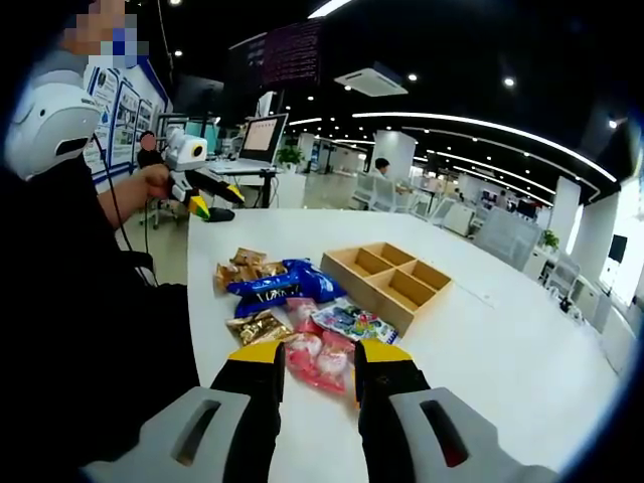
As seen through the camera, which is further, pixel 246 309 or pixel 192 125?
pixel 192 125

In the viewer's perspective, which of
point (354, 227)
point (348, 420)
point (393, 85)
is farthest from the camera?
point (393, 85)

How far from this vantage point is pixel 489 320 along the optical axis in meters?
0.32

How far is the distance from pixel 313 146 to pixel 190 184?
526.7cm

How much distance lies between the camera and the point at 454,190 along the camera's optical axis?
4639 millimetres

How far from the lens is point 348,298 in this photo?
0.34 m

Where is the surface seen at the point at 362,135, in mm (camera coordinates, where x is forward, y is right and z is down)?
(4937, 1103, -2848)

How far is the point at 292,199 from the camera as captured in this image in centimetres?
220.8

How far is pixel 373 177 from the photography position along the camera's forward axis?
3135 millimetres

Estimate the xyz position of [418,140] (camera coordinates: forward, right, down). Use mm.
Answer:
(4891, 2689, -2869)

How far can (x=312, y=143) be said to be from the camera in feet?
16.41

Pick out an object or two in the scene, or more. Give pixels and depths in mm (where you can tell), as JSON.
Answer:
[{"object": "white counter", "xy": [503, 352]}, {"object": "wooden box", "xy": [387, 280], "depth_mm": 385}, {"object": "pink packet", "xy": [320, 357], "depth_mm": 200}, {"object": "snack packets", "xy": [292, 302], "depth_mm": 282}]

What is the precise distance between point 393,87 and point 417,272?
10.933 ft

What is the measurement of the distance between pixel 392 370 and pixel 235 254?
0.37 meters

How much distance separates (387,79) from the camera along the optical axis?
7.508ft

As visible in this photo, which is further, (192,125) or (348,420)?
(192,125)

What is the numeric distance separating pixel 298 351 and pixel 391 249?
364mm

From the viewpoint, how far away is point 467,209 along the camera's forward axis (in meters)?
4.33
